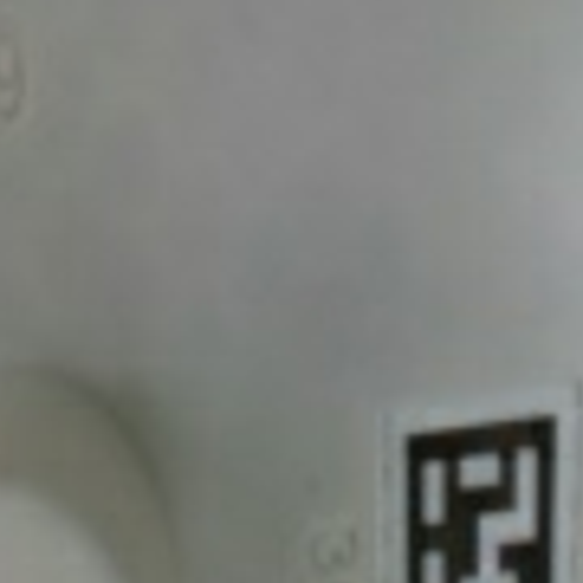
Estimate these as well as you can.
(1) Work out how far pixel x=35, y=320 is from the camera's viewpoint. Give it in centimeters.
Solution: 13.4 centimeters.
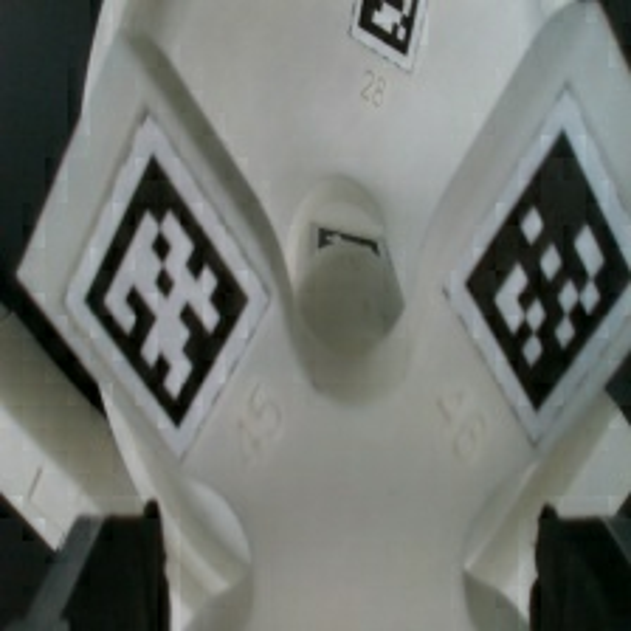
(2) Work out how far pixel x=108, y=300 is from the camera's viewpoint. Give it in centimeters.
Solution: 7.6 centimeters.
